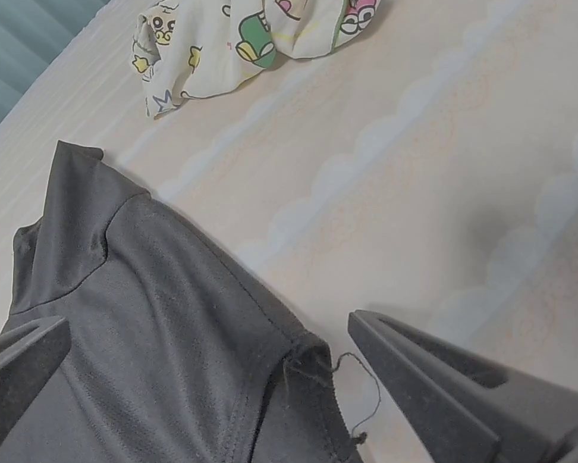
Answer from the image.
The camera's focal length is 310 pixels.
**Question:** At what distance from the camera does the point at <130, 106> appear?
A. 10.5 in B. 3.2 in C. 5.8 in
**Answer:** A

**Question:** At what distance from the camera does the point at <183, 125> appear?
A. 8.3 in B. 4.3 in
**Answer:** A

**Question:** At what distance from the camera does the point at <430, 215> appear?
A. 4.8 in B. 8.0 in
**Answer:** A

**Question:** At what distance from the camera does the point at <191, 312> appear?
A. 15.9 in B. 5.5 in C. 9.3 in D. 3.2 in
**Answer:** B

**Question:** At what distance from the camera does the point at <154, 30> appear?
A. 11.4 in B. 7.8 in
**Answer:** B

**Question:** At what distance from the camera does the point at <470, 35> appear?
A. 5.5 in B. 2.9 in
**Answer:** A

